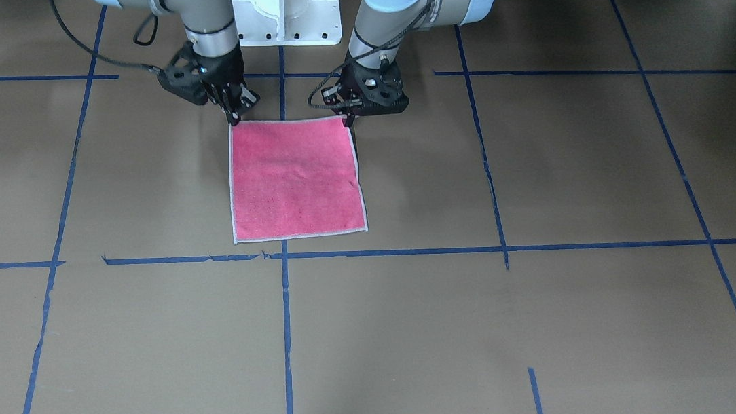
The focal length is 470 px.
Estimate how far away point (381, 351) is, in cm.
77.6
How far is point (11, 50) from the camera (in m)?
0.988
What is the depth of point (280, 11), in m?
0.996
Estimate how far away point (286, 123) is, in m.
0.947
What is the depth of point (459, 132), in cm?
95.9
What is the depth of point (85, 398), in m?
0.725
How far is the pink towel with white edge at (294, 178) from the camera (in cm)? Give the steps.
Opposite edges: (230, 183), (358, 173)
Real size ≈ 24.5 cm
Size in pixels = √((358 - 230)² + (183 - 173)²) = 128 px
Distance from the camera = focal length · real size / size in pixels = 470 · 24.5 / 128 = 90.0 cm
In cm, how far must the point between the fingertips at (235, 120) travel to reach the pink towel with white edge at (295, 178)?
15.4
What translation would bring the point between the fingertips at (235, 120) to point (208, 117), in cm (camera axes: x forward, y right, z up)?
7.2, -6.8, 1.8
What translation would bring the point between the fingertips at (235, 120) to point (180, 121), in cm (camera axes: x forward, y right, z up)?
6.7, -12.1, 1.0
